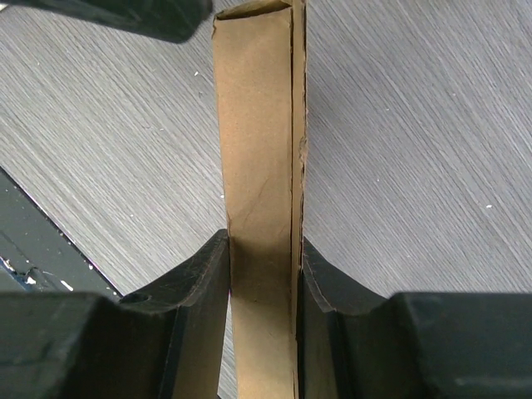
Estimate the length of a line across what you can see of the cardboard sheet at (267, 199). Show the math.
Physical size ≈ 2.9 cm
Endpoints: (225, 199), (301, 199)
Apparent size = 301 - 225 = 76 px
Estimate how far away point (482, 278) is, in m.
0.27
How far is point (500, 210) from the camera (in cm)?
25.5
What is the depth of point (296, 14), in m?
0.10
